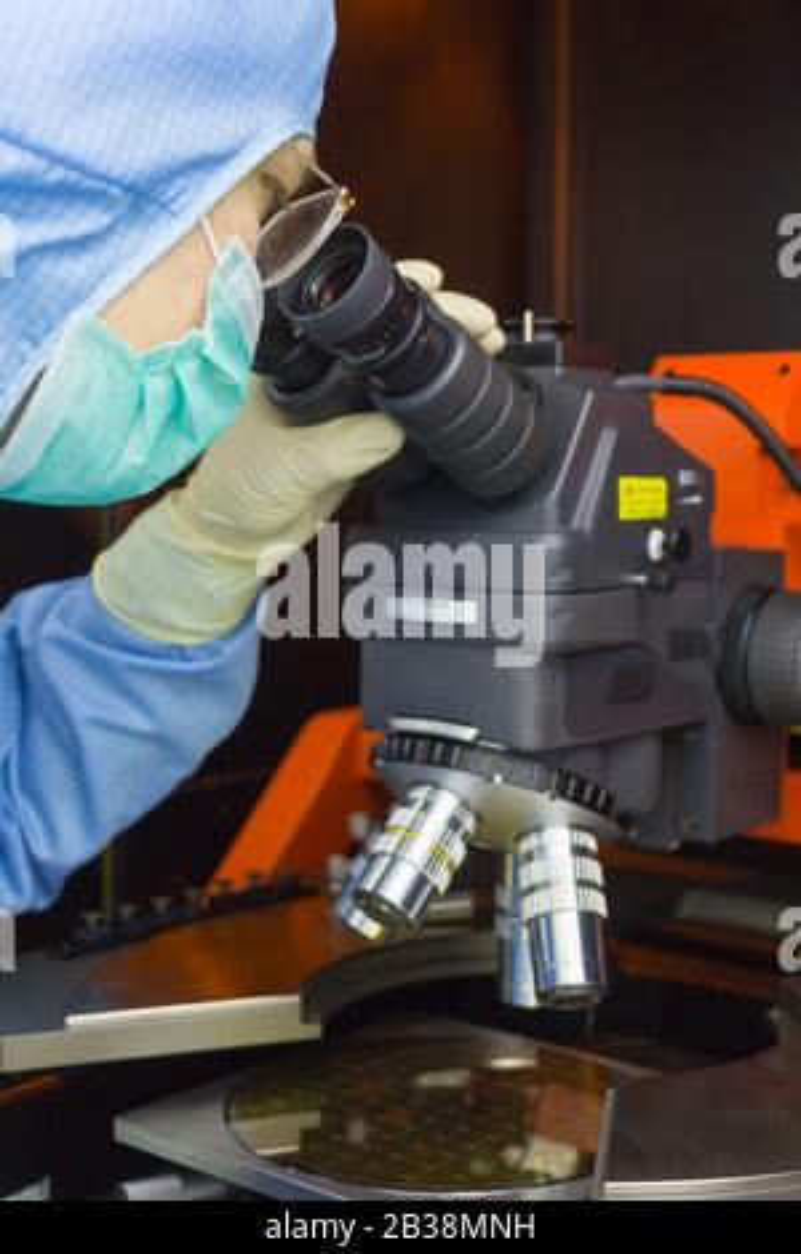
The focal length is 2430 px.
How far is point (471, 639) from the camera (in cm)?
88.1
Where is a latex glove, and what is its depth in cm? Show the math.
Position in the image: (254, 502)
Edges: (121, 620), (473, 300)
Apparent size = sqrt((473 - 121)^2 + (620 - 300)^2) = 476 px
Real size ≈ 19.3 cm
Distance from the camera = focal length * real size / apparent size = 2430 * 19.3 / 476 = 98.5 cm
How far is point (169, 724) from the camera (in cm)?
101.5
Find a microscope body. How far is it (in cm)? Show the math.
Position in the image: (567, 697)
Edges: (503, 996), (620, 393)
Apparent size = sqrt((620 - 503)^2 + (996 - 393)^2) = 614 px
Real size ≈ 22.7 cm
Distance from the camera = focal length * real size / apparent size = 2430 * 22.7 / 614 = 89.8 cm
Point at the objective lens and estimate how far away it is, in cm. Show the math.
Position in the image: (564, 913)
Edges: (556, 828), (575, 1007)
Apparent size = sqrt((575 - 556)^2 + (1007 - 828)^2) = 180 px
Real size ≈ 6.4 cm
Distance from the camera = focal length * real size / apparent size = 2430 * 6.4 / 180 = 86.4 cm
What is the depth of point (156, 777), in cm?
103.0
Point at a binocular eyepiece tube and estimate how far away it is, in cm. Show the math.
Position in the image: (399, 366)
Edges: (284, 284), (538, 468)
Apparent size = sqrt((538 - 284)^2 + (468 - 284)^2) = 314 px
Real size ≈ 11.0 cm
Distance from the camera = focal length * real size / apparent size = 2430 * 11.0 / 314 = 85.1 cm
